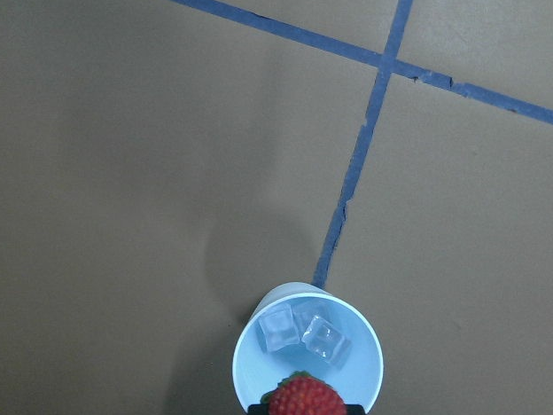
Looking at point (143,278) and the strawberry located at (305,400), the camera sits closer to the strawberry located at (305,400).
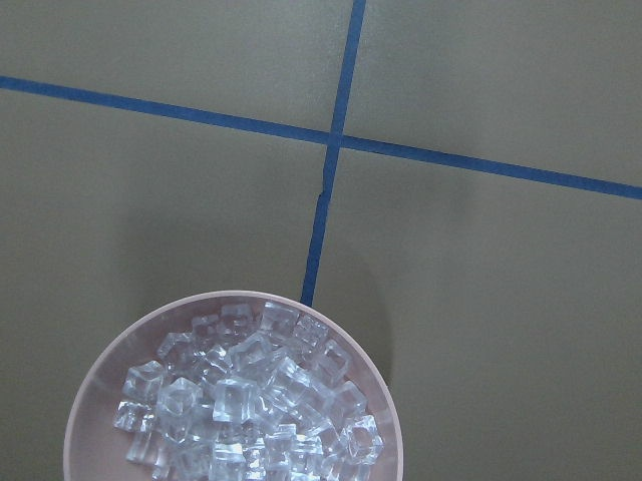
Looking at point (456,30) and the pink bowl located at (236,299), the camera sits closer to the pink bowl located at (236,299).
